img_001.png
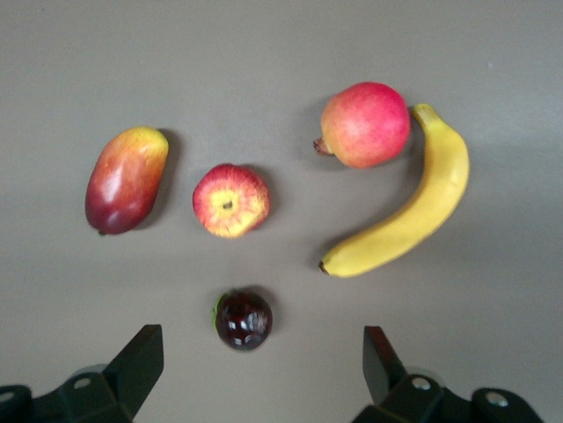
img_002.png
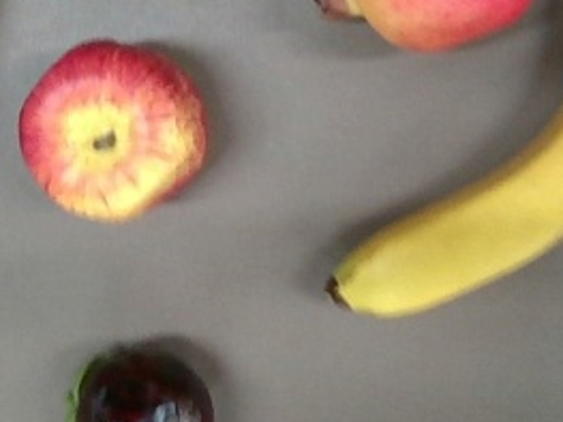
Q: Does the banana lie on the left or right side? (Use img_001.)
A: Right.
